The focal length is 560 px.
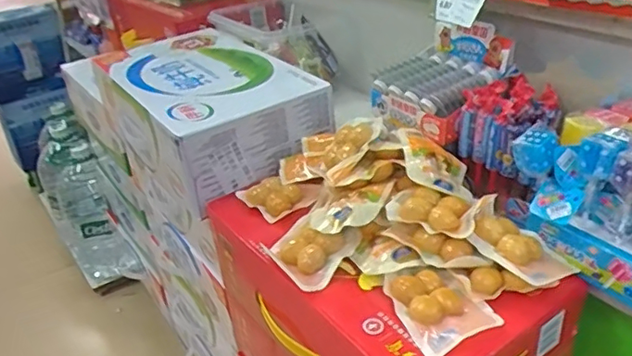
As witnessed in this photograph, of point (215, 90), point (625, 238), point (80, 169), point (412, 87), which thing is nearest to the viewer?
point (625, 238)

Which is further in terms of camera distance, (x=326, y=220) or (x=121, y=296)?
(x=121, y=296)

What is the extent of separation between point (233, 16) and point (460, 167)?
53.4 cm

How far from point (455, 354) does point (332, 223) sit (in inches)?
6.27

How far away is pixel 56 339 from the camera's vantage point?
1.645 meters

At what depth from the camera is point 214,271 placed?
0.753m

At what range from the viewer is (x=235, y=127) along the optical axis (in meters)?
0.627

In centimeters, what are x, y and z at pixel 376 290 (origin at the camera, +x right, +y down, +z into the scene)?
(5.3, 9.8, 48.8)

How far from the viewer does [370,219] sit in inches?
20.10

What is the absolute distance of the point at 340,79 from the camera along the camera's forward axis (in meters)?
0.909

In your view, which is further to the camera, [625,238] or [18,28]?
[18,28]

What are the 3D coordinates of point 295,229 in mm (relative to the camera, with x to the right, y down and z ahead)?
(-20, 50, 543)

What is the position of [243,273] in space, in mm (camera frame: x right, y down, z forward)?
(-78, 102, 600)

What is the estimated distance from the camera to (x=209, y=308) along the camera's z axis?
2.682 ft

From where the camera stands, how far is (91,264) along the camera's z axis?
4.798ft

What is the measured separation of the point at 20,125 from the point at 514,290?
1.686 metres

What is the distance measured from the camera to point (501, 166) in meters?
0.560

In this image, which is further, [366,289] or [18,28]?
[18,28]

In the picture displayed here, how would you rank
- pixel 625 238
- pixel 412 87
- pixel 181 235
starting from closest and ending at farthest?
pixel 625 238 < pixel 412 87 < pixel 181 235

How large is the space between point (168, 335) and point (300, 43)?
2.927 feet

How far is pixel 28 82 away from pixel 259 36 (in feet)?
3.801

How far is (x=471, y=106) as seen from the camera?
569 mm

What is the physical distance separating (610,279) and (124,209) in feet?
3.470
